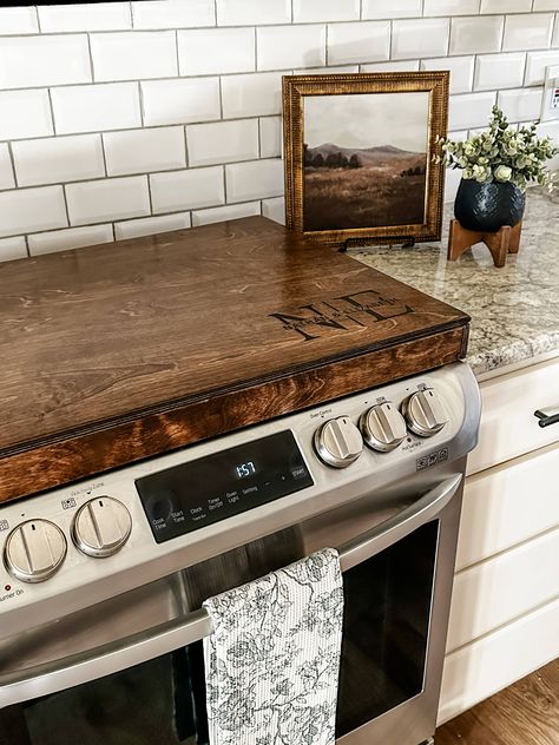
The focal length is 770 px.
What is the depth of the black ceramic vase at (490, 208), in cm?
135.2
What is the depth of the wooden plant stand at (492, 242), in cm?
137.4
